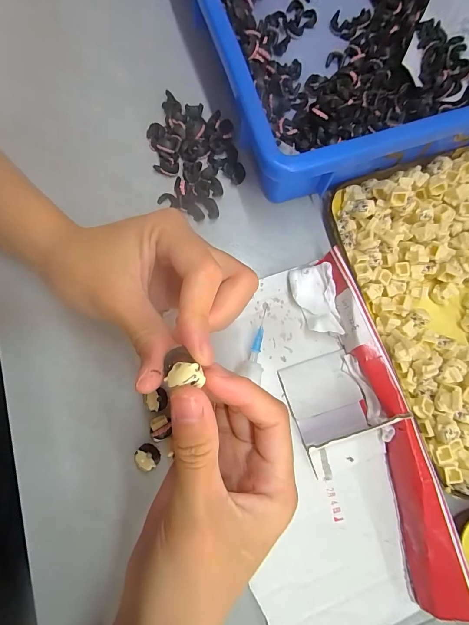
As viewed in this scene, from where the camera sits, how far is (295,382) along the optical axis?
0.229 m

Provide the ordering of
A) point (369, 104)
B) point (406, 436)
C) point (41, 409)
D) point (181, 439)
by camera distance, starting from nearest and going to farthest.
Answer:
point (181, 439) → point (406, 436) → point (41, 409) → point (369, 104)

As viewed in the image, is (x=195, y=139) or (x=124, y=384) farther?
(x=195, y=139)

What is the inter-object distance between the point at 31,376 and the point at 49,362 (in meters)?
0.015

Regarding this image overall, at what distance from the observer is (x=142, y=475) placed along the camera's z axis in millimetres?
215

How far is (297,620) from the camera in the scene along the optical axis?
197 mm

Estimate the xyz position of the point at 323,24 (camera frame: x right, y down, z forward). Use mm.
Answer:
(82, -267, 294)

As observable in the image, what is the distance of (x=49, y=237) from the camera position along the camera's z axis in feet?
0.590

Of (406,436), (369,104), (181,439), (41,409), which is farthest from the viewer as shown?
(369,104)

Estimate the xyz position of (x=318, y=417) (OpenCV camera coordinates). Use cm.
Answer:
(5.9, 7.4, 22.2)

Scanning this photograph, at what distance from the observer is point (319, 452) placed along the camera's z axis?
0.215m

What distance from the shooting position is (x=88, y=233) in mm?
174

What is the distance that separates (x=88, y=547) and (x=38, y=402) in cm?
10.0

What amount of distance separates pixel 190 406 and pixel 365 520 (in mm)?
172

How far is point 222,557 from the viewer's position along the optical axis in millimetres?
129

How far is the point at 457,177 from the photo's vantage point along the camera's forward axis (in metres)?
0.244

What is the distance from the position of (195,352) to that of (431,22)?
0.343 meters

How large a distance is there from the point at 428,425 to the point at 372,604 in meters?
0.118

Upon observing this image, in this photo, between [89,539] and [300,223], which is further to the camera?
[300,223]

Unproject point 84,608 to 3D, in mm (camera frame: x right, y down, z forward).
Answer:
(-89, 176, 188)

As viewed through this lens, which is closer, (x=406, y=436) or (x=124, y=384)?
(x=406, y=436)

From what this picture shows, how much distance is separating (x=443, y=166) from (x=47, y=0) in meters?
0.380

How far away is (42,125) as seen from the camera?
0.905 ft
